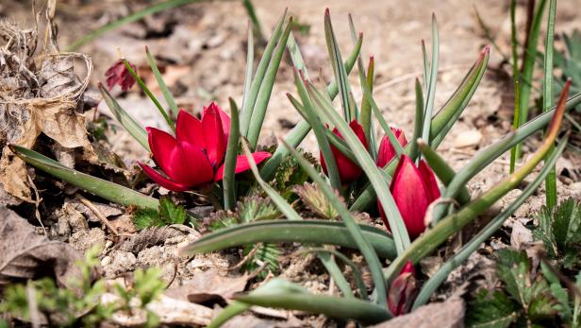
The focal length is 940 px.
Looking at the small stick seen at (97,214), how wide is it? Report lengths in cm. approximately 0.3 cm
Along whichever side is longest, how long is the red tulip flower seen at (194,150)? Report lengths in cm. approximately 6.2 cm
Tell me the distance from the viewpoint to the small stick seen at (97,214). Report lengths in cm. approximately 49.8 cm
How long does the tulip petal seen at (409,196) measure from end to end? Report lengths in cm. approximately 3.7 cm
